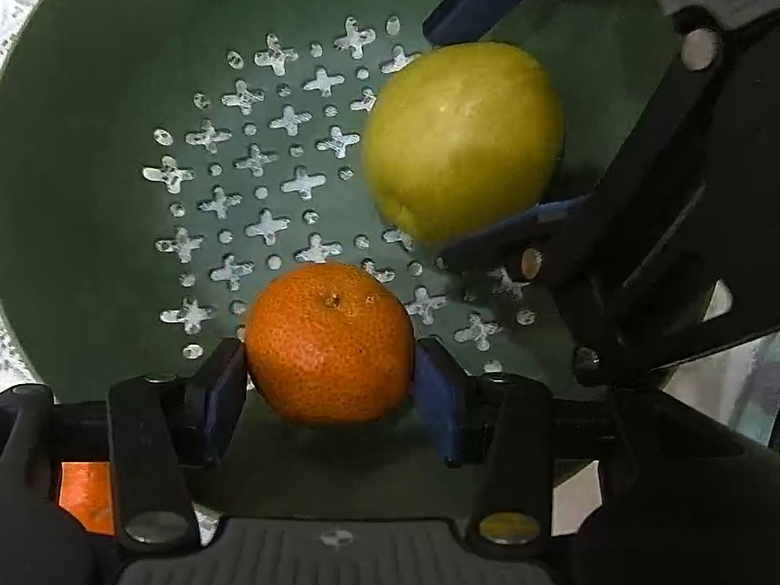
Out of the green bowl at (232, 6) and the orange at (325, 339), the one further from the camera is the green bowl.
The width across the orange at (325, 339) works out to 4 cm.
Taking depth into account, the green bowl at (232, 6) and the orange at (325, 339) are 13 cm apart.
